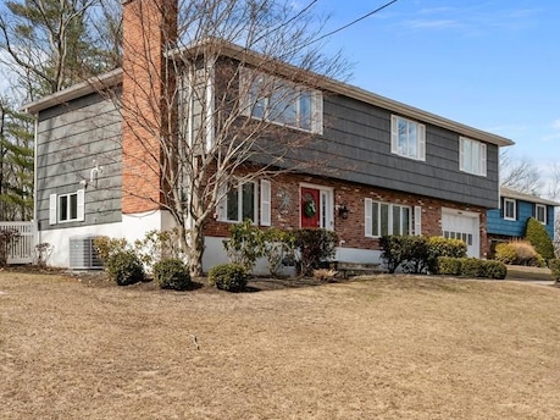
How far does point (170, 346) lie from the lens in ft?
28.5

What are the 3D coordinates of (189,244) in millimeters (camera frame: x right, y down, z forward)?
(-1940, 746, 14424)

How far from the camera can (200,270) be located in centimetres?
1448

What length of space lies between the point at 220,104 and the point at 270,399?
28.0 ft

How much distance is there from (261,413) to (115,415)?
1416mm

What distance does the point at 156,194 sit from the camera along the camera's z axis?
15.3 m

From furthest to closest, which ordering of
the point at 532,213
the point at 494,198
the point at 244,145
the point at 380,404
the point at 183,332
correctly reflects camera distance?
the point at 532,213, the point at 494,198, the point at 244,145, the point at 183,332, the point at 380,404

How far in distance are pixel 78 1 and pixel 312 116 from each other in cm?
1509

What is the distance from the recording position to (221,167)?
14.1 metres

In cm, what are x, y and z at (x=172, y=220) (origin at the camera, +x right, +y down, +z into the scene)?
(-248, 24, 1549)

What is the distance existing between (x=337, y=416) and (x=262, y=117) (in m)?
8.87

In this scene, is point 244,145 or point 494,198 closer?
point 244,145

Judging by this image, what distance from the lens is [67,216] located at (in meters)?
19.0

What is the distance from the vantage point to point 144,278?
14.1 m

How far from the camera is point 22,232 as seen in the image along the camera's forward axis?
63.1ft

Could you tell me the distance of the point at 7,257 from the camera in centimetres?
1850

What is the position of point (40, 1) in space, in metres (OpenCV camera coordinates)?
(-9.96, -8.67, 27.74)

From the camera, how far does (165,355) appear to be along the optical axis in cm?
824

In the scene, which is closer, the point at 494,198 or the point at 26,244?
the point at 26,244

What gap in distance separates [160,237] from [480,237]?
16498 mm

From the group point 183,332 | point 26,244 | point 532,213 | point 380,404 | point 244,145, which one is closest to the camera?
point 380,404

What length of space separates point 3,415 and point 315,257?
1117 centimetres

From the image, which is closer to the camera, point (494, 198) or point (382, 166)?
point (382, 166)
